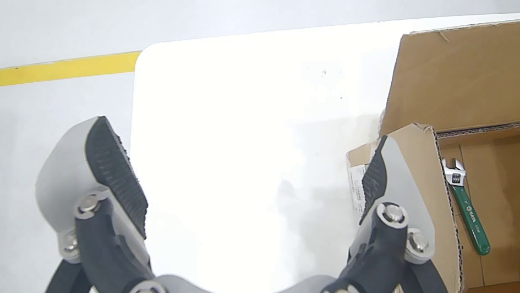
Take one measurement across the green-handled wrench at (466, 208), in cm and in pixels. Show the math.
True size ≈ 13.7 cm
Edges: (453, 167), (482, 254)
Size in pixels = √((482 − 453)² + (254 − 167)²) = 92 px
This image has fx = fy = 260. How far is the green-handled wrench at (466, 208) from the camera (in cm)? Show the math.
Distance = focal length × true size ÷ size in pixels = 260 × 13.7 ÷ 92 = 38.7 cm
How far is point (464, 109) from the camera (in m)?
0.259
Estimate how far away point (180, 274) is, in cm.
43.6
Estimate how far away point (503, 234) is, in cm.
38.1
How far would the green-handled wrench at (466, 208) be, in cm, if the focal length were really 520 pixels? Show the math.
Distance = focal length × true size ÷ size in pixels = 520 × 13.7 ÷ 92 = 77.4 cm
